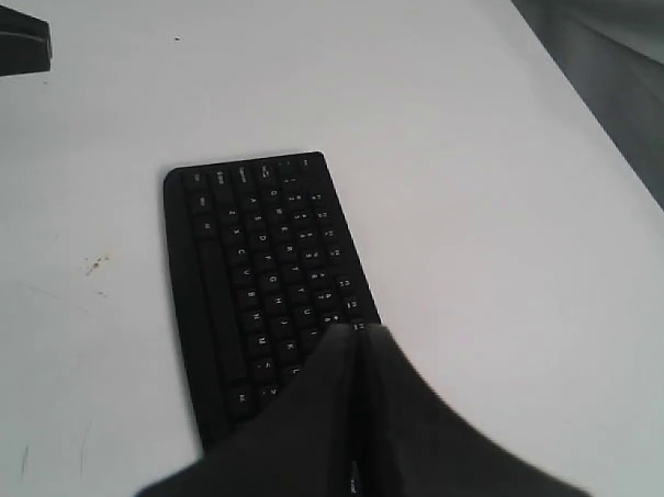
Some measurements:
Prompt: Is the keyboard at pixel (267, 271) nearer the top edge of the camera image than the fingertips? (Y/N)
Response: Y.

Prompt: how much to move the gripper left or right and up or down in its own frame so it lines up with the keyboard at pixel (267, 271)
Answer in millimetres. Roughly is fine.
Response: The gripper should go 64 mm to the left and 98 mm down.

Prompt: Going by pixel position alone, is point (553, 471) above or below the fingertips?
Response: In the shot, point (553, 471) is below the fingertips.

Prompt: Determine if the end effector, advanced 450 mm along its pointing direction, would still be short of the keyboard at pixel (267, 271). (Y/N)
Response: N

